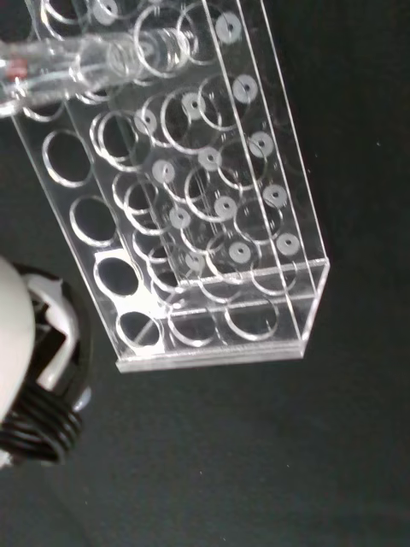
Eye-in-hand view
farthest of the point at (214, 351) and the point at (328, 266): the point at (328, 266)
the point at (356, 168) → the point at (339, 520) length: 22.0 cm
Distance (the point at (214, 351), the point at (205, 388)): 11.4 cm
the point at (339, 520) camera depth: 32.2 cm
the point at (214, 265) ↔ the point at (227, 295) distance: 2.8 cm
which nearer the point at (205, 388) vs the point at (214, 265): the point at (214, 265)
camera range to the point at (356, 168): 22.5 cm
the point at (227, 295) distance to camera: 23.5 cm
